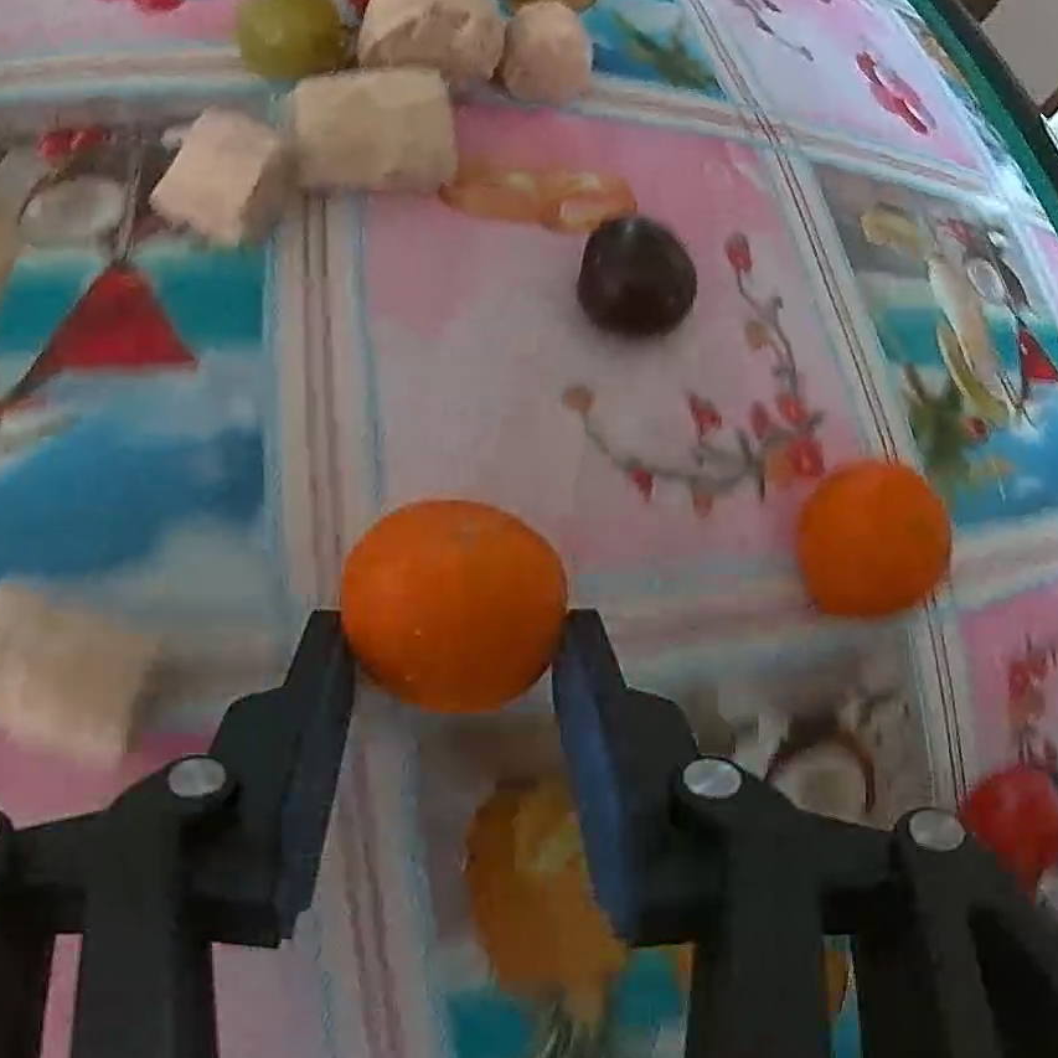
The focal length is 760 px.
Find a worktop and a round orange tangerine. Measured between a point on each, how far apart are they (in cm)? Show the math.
Worktop: at (161, 450), depth ~ 13.4 cm
Round orange tangerine: at (457, 600), depth ~ 10.5 cm
Difference in the image plane ~ 5.8 cm
Depth difference = 13.4 - 10.5 = 2.9 cm
Distance = sqrt(difference in the image plane**2 + depth difference**2) = sqrt(5.8**2 + 2.9**2) = 6.5 cm
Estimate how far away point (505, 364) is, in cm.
15.9
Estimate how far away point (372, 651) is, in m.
0.108
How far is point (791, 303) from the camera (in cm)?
18.8
